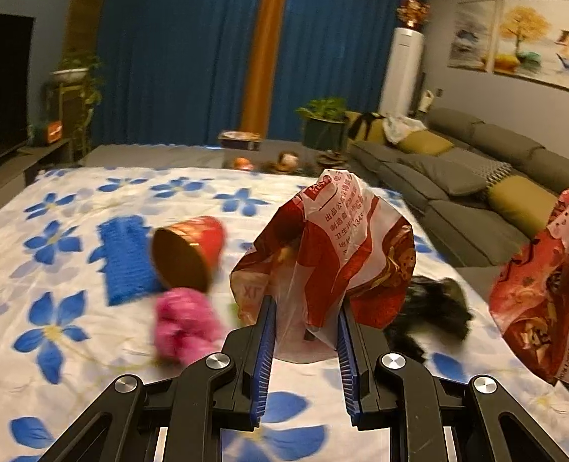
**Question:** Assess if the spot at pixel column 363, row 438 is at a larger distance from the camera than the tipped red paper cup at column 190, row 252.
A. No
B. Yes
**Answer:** A

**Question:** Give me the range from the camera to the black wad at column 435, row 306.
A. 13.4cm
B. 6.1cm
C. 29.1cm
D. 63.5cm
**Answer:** C

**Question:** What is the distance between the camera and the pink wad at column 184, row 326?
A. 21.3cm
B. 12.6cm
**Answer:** A

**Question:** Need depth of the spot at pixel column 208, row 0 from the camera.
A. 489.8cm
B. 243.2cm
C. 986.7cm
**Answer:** B

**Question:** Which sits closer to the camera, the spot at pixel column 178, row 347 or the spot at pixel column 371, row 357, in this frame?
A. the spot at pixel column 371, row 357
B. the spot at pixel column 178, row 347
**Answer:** A

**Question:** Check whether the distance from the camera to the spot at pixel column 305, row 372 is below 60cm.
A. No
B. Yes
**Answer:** B

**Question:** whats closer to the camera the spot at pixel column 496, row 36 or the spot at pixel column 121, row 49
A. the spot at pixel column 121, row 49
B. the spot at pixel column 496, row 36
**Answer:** B

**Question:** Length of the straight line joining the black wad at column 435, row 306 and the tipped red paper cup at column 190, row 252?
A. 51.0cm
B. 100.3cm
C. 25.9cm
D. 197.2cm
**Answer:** C

